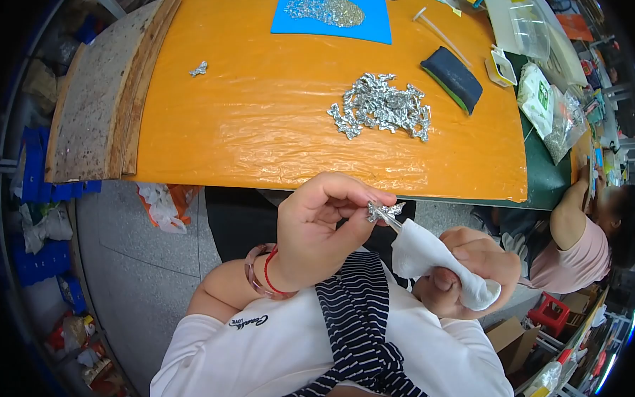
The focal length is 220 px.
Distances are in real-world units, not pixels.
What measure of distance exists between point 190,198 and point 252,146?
651 millimetres

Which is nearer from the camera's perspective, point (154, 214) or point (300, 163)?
point (300, 163)

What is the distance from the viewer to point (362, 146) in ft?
0.934

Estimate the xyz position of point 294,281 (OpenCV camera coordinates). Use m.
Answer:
(-0.021, 0.073, 0.181)

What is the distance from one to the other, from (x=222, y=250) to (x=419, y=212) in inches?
38.10

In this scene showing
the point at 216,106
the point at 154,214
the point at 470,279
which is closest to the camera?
the point at 470,279

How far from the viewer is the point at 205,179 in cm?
27.5

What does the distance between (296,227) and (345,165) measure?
0.158 meters

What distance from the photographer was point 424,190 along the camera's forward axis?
0.956ft

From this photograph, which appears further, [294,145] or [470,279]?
[294,145]

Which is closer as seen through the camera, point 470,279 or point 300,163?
point 470,279

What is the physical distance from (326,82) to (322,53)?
0.176 ft

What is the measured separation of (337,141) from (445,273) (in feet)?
0.749

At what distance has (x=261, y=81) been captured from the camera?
27.4cm

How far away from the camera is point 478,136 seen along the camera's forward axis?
0.948 feet

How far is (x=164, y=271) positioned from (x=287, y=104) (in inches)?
51.26

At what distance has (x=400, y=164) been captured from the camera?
28.8cm

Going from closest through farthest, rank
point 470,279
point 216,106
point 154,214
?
point 470,279, point 216,106, point 154,214

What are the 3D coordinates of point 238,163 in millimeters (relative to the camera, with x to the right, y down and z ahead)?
(-107, -46, 278)

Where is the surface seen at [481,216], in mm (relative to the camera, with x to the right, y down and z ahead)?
(951, 107, 999)

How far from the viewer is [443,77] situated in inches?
10.42

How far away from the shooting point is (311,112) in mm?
281

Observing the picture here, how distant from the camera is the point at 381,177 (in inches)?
11.29
